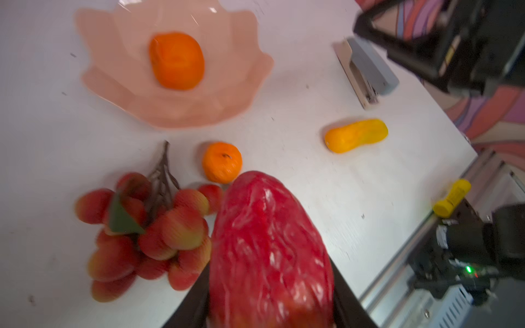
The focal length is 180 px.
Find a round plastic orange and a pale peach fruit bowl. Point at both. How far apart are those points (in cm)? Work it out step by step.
Round plastic orange: pixel (223, 158), depth ≈ 24.7 cm
Pale peach fruit bowl: pixel (117, 33), depth ≈ 26.3 cm
Gap across the image ≈ 22.8 cm
Depth gap = 26.3 - 24.7 = 1.6 cm
Straight-line distance = √(gap across the image² + depth gap²) = √(22.8² + 1.6²) = 22.9 cm
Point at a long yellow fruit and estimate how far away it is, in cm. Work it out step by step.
Location: (369, 131)
Edges: (325, 144), (386, 127)
Size in pixels = √((386 - 325)² + (144 - 127)²) = 63 px
True size ≈ 11.7 cm
Depth = focal length · true size / size in pixels = 180 · 11.7 / 63 = 33.4 cm
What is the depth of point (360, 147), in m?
0.361
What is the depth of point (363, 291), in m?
0.278
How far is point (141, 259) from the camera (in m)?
0.192
